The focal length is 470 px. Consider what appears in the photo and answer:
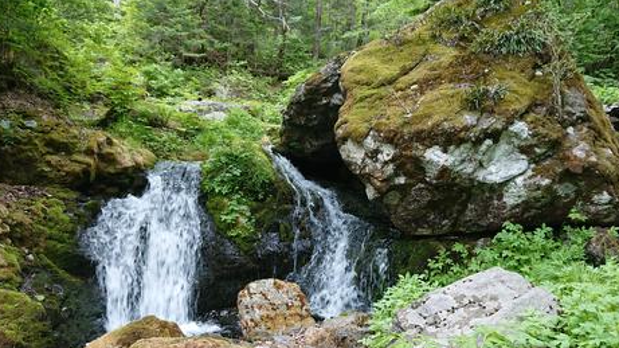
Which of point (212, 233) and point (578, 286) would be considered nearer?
point (578, 286)

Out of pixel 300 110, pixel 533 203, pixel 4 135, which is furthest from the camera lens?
pixel 300 110

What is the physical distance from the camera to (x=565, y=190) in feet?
21.7

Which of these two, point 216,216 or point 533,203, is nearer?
point 533,203

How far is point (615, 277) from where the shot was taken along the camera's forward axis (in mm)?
4102

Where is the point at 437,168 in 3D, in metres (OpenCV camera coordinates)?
(1.83, -0.07, 6.74)

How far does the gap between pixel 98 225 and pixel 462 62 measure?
6.82m

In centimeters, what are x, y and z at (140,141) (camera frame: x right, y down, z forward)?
(-390, -74, 1067)

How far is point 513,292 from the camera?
370 cm

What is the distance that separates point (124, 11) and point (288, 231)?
49.3 feet

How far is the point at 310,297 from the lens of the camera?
8.56 meters

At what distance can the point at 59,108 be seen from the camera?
9.63 m

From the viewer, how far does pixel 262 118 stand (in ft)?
50.2

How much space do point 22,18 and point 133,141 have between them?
3.32 metres

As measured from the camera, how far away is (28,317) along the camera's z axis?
246 inches

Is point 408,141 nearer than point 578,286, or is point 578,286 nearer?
point 578,286

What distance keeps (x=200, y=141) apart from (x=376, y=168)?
5963mm

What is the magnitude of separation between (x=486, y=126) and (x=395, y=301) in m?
3.18

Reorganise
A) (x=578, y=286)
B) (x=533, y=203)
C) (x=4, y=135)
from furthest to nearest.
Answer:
1. (x=4, y=135)
2. (x=533, y=203)
3. (x=578, y=286)

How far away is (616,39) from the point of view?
11041 millimetres

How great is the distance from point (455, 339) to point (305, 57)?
2114cm

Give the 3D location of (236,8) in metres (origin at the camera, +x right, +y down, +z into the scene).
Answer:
(-3.36, -7.61, 21.74)

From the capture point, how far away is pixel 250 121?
43.5 ft
